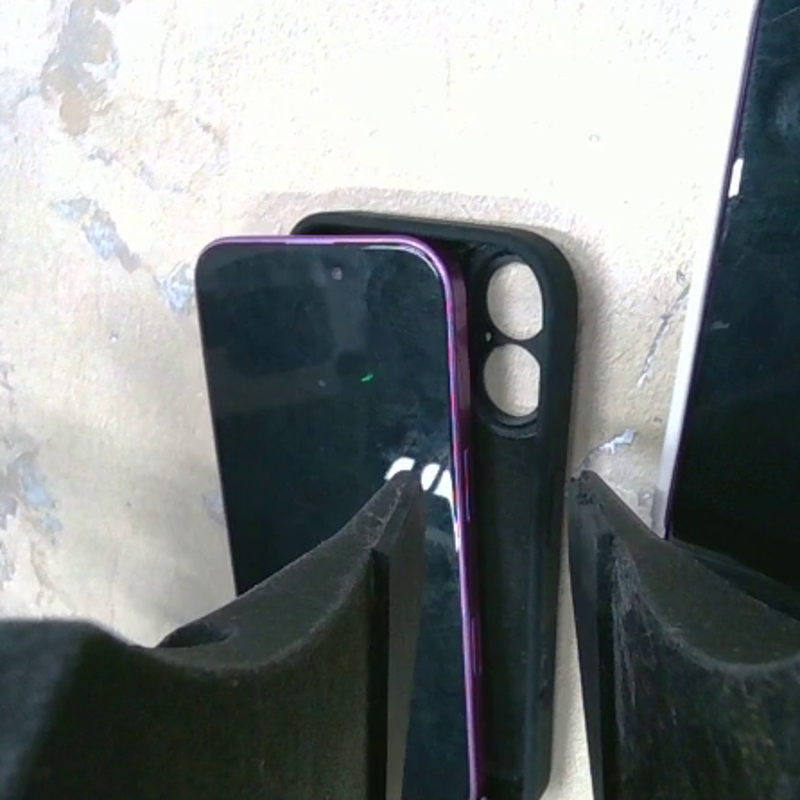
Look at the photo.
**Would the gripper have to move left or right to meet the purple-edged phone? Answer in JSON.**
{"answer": "left"}

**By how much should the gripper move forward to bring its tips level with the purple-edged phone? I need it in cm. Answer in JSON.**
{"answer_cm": 4.3}

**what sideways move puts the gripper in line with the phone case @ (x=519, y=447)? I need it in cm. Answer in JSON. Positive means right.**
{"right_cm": 0.5}

